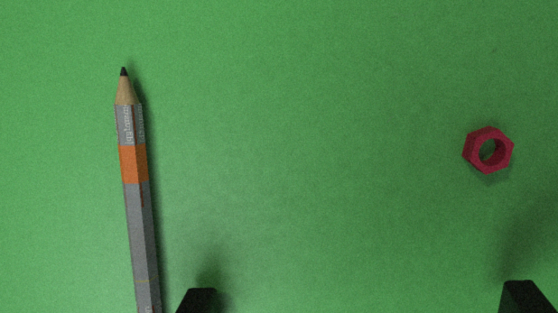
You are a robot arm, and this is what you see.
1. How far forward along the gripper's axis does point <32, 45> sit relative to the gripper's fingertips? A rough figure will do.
15 millimetres
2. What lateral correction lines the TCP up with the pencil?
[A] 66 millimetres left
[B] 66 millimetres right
A
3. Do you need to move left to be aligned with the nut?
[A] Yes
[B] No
B
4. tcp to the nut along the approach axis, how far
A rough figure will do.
20 millimetres
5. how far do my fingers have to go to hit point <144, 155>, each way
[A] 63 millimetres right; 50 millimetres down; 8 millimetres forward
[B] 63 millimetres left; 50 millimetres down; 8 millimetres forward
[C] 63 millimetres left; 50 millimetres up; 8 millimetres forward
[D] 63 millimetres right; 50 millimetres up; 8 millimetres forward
C
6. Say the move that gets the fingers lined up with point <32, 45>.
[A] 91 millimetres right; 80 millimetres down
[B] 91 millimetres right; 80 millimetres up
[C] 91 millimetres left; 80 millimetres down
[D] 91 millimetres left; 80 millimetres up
D
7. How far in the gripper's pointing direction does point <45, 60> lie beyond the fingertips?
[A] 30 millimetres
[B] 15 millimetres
B
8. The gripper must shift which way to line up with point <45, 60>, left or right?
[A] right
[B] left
B
